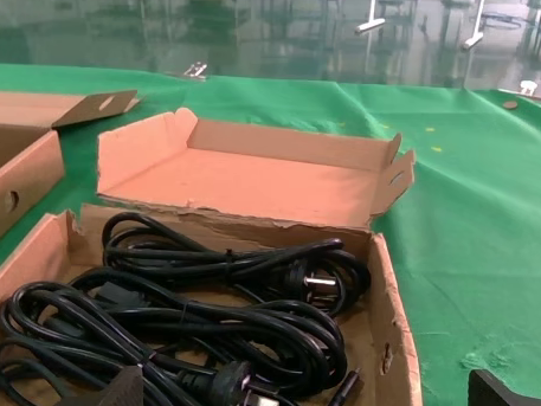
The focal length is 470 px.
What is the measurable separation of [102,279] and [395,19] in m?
3.643

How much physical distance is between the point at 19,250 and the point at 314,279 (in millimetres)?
194

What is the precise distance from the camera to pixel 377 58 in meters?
2.795

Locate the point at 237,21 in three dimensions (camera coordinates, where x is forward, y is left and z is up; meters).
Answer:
(3.527, 0.252, 1.390)

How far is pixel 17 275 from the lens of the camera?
30.4cm

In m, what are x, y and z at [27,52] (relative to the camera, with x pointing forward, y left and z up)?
(2.992, 1.552, 0.965)

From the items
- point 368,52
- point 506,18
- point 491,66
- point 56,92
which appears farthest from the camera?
point 506,18

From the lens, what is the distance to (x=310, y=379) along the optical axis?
0.877ft

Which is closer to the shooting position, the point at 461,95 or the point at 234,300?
the point at 234,300

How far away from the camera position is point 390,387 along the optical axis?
247 millimetres

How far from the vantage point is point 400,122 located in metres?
0.589

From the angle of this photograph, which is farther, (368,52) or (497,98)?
(368,52)

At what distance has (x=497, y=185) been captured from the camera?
460mm

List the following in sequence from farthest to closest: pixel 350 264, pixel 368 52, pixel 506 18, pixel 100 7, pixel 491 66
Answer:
1. pixel 100 7
2. pixel 506 18
3. pixel 368 52
4. pixel 491 66
5. pixel 350 264

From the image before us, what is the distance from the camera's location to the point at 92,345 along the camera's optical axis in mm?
273

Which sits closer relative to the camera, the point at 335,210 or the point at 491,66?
the point at 335,210

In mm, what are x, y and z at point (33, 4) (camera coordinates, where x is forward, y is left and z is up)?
(4065, 2068, 1741)

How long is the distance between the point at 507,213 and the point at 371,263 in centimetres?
18.2

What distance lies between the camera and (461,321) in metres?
0.316

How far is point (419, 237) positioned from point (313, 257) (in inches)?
5.06

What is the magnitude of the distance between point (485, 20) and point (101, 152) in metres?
3.745

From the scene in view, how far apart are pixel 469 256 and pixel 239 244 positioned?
0.611 feet

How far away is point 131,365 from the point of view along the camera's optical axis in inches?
10.38
